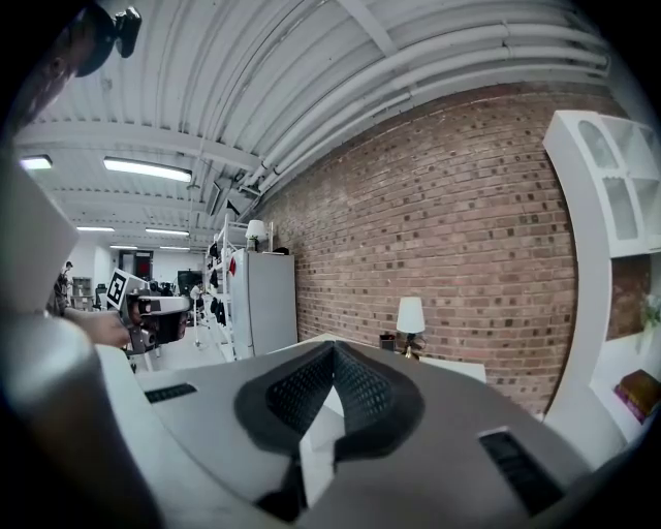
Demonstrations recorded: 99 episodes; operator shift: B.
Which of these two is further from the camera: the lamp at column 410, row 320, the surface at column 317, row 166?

The surface at column 317, row 166.

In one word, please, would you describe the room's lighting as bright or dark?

Bright

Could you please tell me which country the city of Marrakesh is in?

Marrakesh is in Morocco.

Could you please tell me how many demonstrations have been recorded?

99 episodes have been recorded.

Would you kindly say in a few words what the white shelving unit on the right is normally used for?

Storing or displaying things

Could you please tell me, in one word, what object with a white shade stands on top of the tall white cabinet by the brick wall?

Lamp

